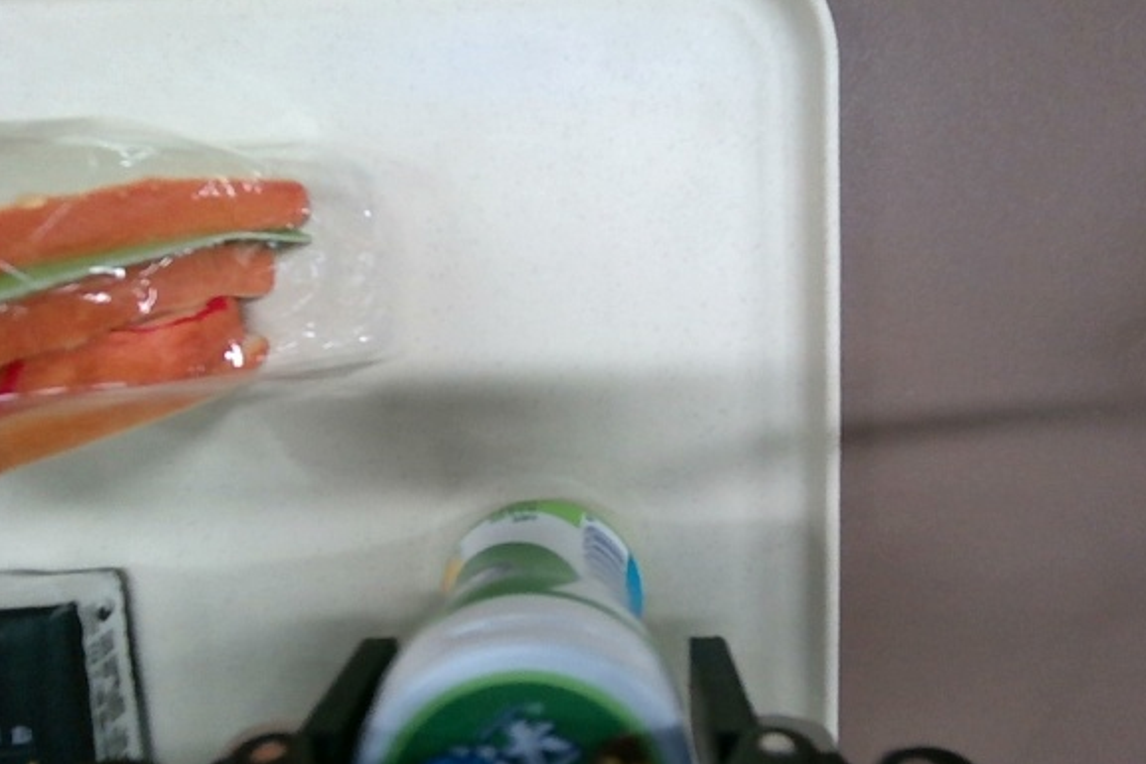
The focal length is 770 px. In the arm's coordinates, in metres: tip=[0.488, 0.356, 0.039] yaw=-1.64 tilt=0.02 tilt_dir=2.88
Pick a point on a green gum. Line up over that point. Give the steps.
Green gum: pixel (529, 719)
Spot straight below the gripper: (548, 664)
Gap right in the picture ≈ -0.001 m
Gap up in the picture ≈ 0.011 m, ignoring height (the point only appears below the landing spot because of the viewpoint)
Picture right, in the arm's axes = (cos(yaw), sin(yaw)) = (cos(-1.64), sin(-1.64)) = (-0.069, -0.998)
Picture up, in the arm's axes = (-sin(yaw), cos(yaw)) = (0.998, -0.069)
Move = gap right × picture right + gap up × picture up = -0.001 × (-0.069, -0.998) + 0.011 × (0.998, -0.069) = (0.011, 0.000) m
New position = tip + move = (0.488, 0.356) + (0.011, 0.000) = (0.499, 0.356) m
Distance to move = √(0.011² + 0.000²) = 0.011 m
Already lined up (within 0.02 m)? 0.011 < 0.02, so yes
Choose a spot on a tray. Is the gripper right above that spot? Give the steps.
Tray: pixel (608, 183)
Spot straight below the gripper: (548, 664)
Gap right in the picture ≈ 0.014 m
Gap up in the picture ≈ 0.101 m
Picture right, in the arm's axes = (cos(yaw), sin(yaw)) = (cos(-1.64), sin(-1.64)) = (-0.069, -0.998)
Picture up, in the arm's axes = (-sin(yaw), cos(yaw)) = (0.998, -0.069)
Move = gap right × picture right + gap up × picture up = 0.014 × (-0.069, -0.998) + 0.101 × (0.998, -0.069) = (0.100, -0.021) m
New position = tip + move = (0.488, 0.356) + (0.100, -0.021) = (0.588, 0.335) m
Distance to move = √(0.100² + (-0.021)²) = 0.102 m
Lined up (within 0.02 m)? 0.102 ≥ 0.02, so no
